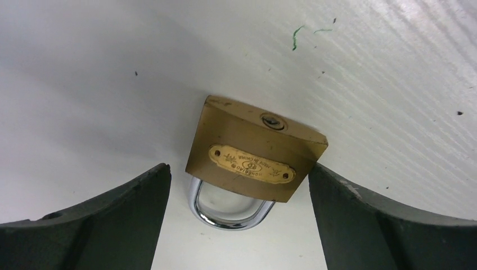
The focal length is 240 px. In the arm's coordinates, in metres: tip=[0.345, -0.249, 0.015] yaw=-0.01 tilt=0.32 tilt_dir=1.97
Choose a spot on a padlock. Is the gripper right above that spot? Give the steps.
Padlock: pixel (257, 151)
Where the gripper would land: (239, 166)
Offset right in the image ≈ 0.012 m
Offset up in the image ≈ 0.023 m
Image right, in the arm's axes = (cos(yaw), sin(yaw)) = (cos(-0.01), sin(-0.01)) = (1.000, -0.010)
Image up, in the arm's axes = (-sin(yaw), cos(yaw)) = (0.010, 1.000)
Move = offset right × image right + offset up × image up = 0.012 × (1.000, -0.010) + 0.023 × (0.010, 1.000) = (0.012, 0.023) m
Target = tip + move = (0.345, -0.249) + (0.012, 0.023) = (0.357, -0.226) m
Distance to move = √(0.012² + 0.023²) = 0.026 m
Lined up (within 0.02 m)? 0.026 ≥ 0.02, so no
